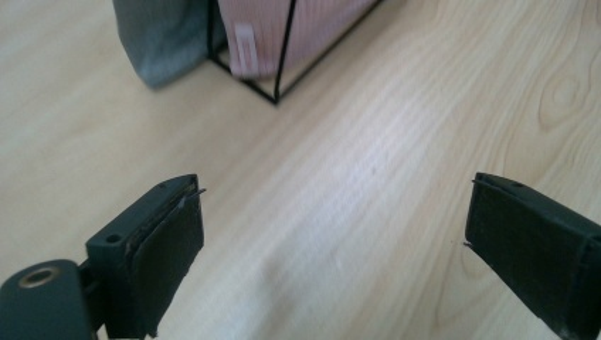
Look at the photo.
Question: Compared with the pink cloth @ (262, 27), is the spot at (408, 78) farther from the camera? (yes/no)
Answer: Yes

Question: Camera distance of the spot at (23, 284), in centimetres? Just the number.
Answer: 5.7

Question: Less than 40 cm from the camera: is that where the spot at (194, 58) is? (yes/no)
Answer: Yes

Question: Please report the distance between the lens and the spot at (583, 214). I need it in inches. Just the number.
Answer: 6.0

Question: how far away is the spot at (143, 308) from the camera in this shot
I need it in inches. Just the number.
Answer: 2.6

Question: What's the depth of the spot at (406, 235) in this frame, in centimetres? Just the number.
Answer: 15.6

